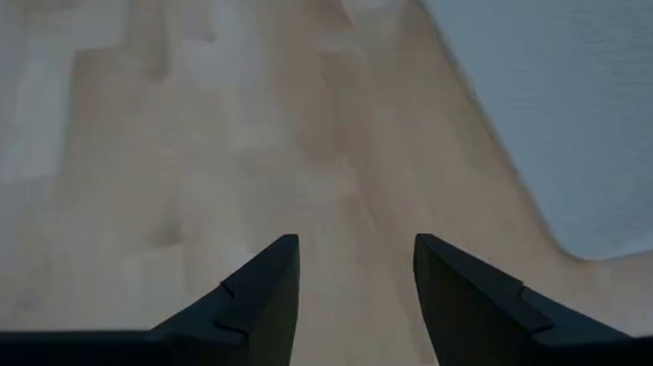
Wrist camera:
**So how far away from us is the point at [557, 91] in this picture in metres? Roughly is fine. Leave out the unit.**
0.24

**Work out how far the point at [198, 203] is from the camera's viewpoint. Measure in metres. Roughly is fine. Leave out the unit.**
0.29

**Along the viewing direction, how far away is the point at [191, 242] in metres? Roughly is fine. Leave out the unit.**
0.27

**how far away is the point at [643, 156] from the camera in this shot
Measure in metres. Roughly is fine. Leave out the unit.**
0.19

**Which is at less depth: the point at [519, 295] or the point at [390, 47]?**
point at [519, 295]

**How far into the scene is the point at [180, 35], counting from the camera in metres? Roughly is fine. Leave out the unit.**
0.38

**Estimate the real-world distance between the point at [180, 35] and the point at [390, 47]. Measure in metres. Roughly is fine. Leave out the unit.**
0.20

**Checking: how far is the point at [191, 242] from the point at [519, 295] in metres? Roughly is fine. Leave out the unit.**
0.24

